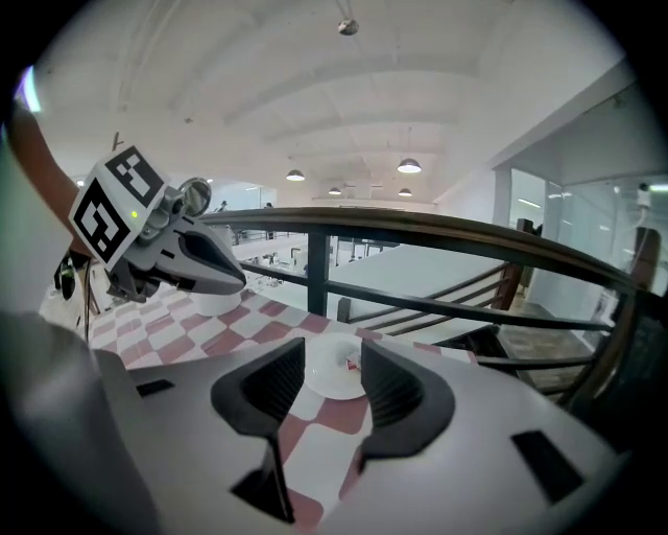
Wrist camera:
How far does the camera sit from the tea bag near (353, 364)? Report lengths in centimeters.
25.1 centimetres

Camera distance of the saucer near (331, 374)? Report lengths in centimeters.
23.7 centimetres

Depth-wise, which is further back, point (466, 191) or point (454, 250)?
Point (466, 191)

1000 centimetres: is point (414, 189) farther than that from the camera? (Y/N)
N

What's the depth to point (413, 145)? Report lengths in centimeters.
358.5 centimetres

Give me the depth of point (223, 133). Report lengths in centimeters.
287.0 centimetres

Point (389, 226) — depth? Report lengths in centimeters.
35.1 centimetres

